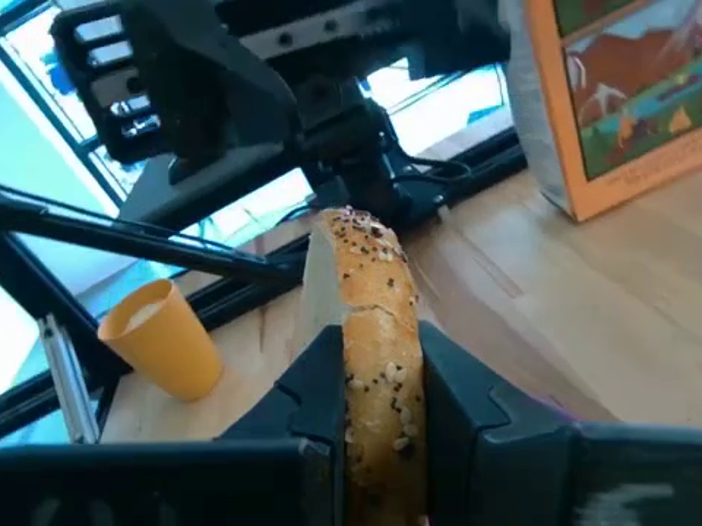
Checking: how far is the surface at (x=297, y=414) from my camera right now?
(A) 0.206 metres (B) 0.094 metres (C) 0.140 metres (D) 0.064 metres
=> (D) 0.064 metres
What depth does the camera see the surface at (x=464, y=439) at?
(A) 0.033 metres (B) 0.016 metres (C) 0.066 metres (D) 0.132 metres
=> (C) 0.066 metres
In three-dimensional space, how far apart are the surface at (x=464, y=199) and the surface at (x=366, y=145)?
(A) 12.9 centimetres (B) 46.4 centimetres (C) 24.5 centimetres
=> (A) 12.9 centimetres
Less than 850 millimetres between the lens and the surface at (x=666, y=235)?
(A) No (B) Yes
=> (B) Yes
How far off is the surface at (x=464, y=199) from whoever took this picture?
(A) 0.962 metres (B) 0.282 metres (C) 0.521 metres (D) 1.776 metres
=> (C) 0.521 metres
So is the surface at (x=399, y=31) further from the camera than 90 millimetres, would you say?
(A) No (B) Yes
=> (B) Yes
